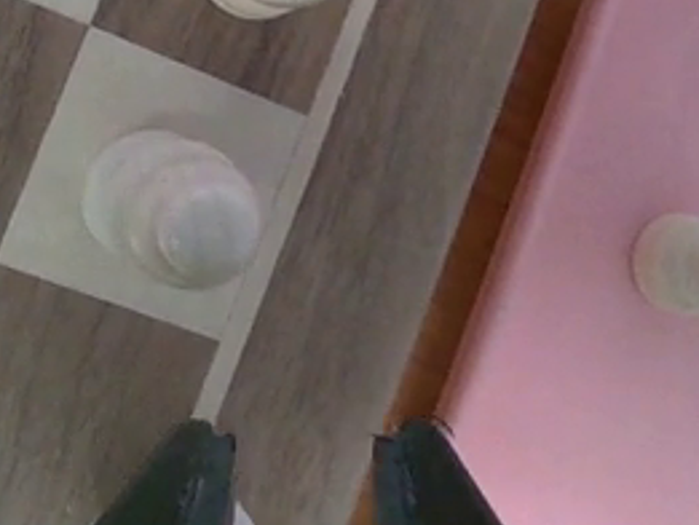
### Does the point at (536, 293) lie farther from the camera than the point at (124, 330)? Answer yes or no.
Yes.

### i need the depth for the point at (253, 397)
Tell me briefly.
Its depth is about 13.7cm.

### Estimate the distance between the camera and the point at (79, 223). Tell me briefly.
Its depth is about 12.7cm.

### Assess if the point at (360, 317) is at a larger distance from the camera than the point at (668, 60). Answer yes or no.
No.

